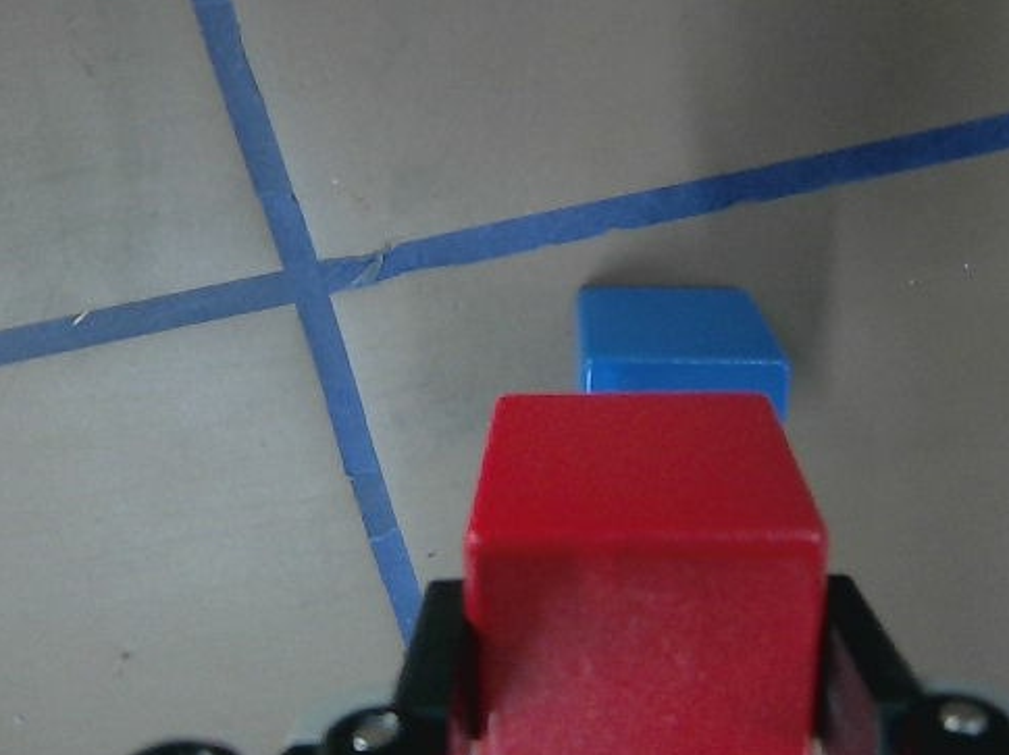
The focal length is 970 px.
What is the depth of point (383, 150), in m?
0.258
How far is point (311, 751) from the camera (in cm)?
11.0
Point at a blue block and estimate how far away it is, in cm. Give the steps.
Position in the image: (648, 337)
Edges: (578, 327), (784, 358)
Size in pixels = sqrt((784 - 578)^2 + (358 - 327)^2) = 208 px
Actual size ≈ 5.1 cm
Distance = focal length * actual size / size in pixels = 970 * 5.1 / 208 = 23.8 cm
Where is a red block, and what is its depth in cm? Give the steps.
Position in the image: (648, 539)
Edges: (467, 586), (822, 586)
Size in pixels = 822 - 467 = 355 px
Actual size ≈ 4.9 cm
Distance = focal length * actual size / size in pixels = 970 * 4.9 / 355 = 13.4 cm
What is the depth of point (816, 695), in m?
0.146
